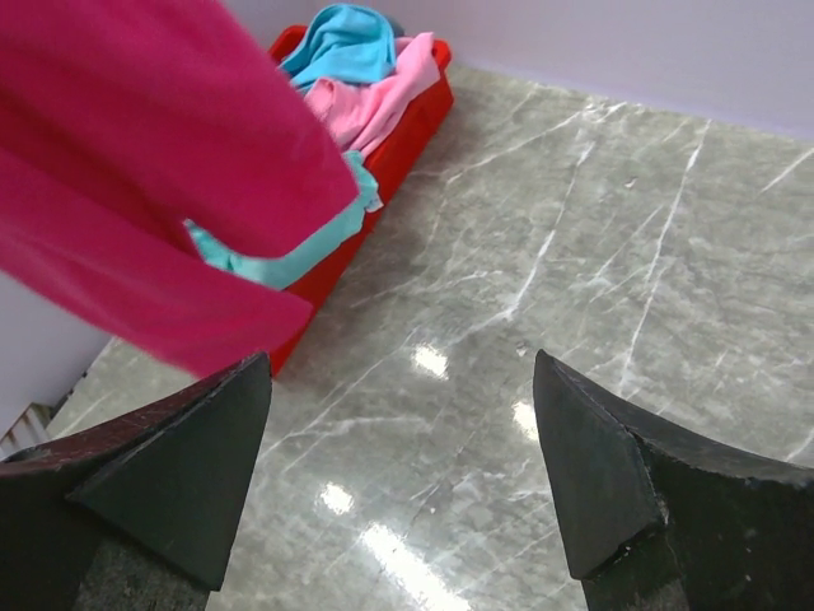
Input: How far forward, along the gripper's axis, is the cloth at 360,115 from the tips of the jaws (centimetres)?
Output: 39.8 cm.
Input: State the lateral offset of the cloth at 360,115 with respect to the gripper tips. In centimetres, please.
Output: Left: 5.6 cm.
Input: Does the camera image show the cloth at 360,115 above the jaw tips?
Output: Yes.
